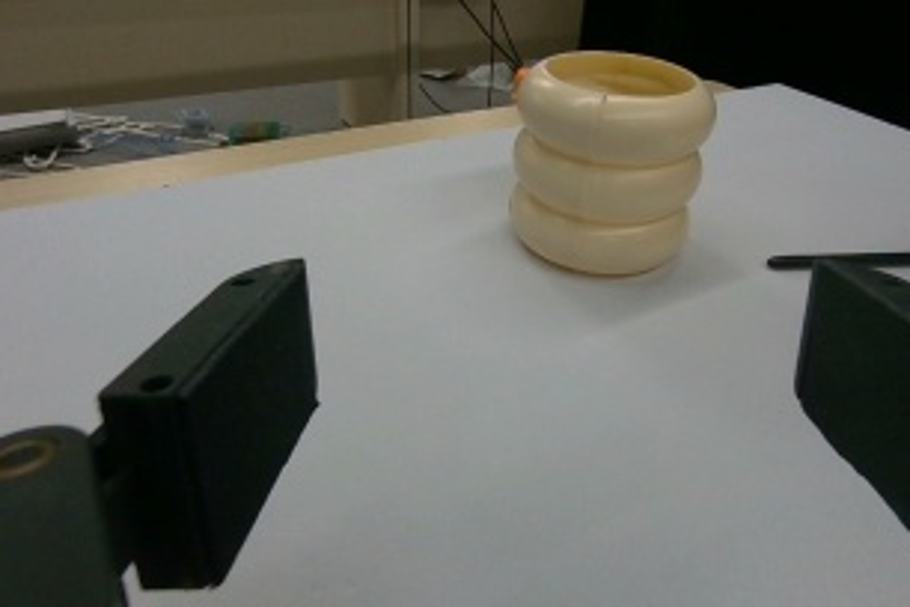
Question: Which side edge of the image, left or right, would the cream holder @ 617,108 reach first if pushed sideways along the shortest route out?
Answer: Right

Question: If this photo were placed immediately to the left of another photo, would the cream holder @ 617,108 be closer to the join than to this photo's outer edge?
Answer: Yes

